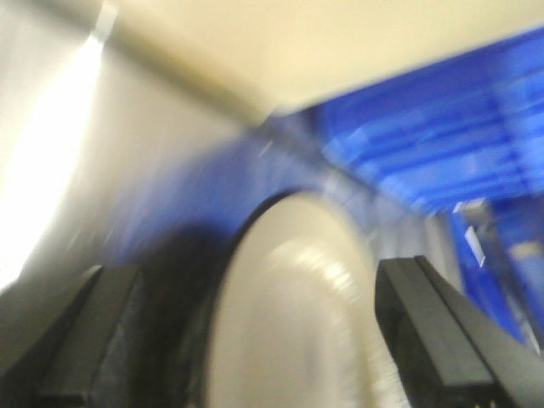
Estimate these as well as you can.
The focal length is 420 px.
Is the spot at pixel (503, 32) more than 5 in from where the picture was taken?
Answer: Yes.
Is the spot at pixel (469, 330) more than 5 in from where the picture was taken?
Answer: No.
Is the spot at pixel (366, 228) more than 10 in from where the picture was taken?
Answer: Yes.
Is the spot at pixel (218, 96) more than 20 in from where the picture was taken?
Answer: No.
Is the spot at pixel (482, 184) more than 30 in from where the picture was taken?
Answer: No.
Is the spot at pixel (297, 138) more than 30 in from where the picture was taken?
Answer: No.
